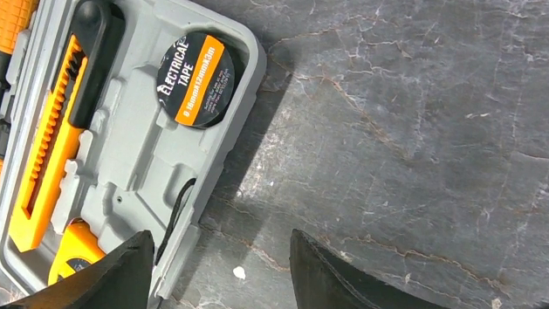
**Question:** Fingertips to the screwdriver at (17, 1): how far?
**Answer:** About 19.1 centimetres.

